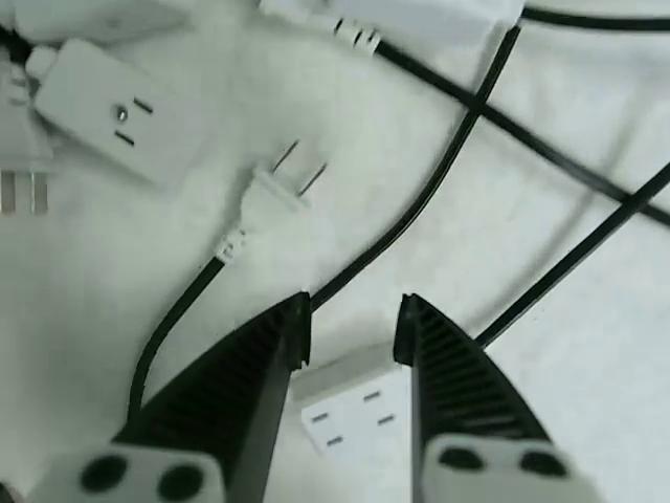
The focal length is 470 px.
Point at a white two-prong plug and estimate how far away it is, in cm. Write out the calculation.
Pixel: (273, 199)
Opposite edges: (251, 182), (281, 224)
Size in pixels = √((281 − 251)² + (224 − 182)²) = 52 px
Actual size ≈ 1.8 cm
Distance = focal length × actual size / size in pixels = 470 × 1.8 / 52 = 16.3 cm
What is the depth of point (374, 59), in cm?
16.4
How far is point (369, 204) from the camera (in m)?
0.178
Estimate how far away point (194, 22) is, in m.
0.164
